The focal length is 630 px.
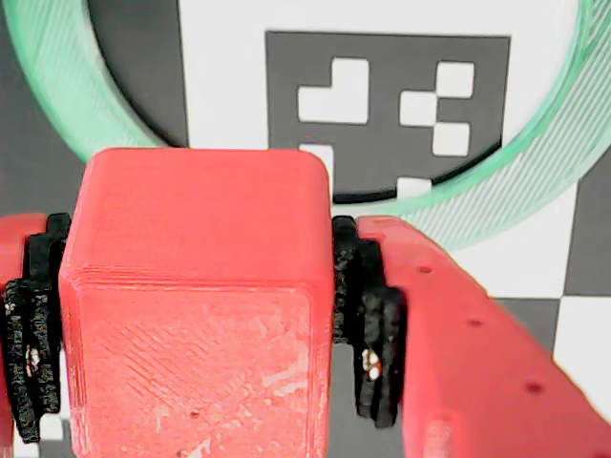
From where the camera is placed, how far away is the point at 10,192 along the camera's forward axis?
24.3cm

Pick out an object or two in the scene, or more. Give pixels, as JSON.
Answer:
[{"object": "green circle", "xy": [57, 94]}, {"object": "cube", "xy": [195, 305]}]
